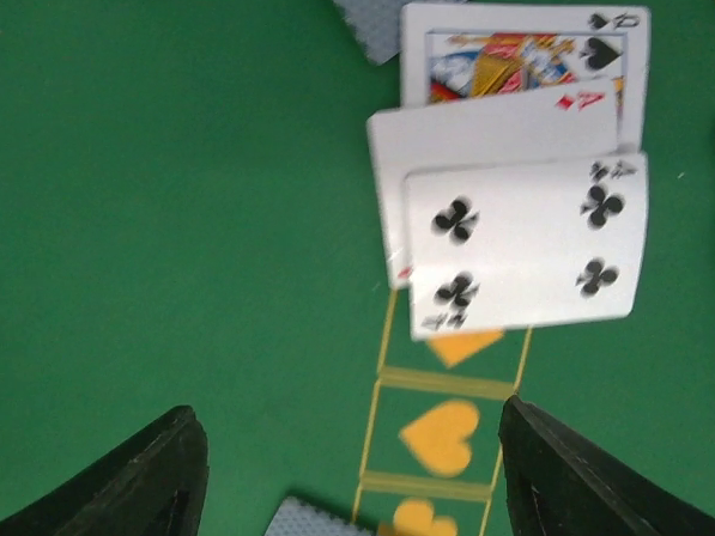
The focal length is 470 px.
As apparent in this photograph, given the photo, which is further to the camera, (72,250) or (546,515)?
(72,250)

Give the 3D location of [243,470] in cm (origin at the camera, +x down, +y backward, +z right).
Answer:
(8.1, -18.5, -4.5)

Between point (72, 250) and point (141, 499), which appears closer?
point (141, 499)

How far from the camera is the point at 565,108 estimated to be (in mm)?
160

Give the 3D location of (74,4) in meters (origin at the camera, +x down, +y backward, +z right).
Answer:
(-0.087, -0.151, -0.093)

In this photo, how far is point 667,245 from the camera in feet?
0.577

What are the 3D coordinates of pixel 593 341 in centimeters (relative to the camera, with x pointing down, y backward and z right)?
(2.9, -18.2, 9.1)

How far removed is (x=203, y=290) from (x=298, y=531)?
0.105 metres

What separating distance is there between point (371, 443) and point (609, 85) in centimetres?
15.7

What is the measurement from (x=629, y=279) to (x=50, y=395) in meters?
0.222

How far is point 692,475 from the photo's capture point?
19.5 centimetres

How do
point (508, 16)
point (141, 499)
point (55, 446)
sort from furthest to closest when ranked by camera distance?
point (55, 446) → point (508, 16) → point (141, 499)

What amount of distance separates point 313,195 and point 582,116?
0.318ft

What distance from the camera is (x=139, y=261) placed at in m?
0.168

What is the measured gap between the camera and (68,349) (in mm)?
173

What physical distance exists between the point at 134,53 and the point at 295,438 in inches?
5.94

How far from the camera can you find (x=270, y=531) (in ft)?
0.616

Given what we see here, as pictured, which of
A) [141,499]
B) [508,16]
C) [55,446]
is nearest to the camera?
[141,499]

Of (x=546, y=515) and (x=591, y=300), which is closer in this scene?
(x=546, y=515)

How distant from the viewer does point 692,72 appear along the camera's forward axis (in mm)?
165

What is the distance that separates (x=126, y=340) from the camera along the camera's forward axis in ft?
0.568

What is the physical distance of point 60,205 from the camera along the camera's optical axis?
16.3 centimetres

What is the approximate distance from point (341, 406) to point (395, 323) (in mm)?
39
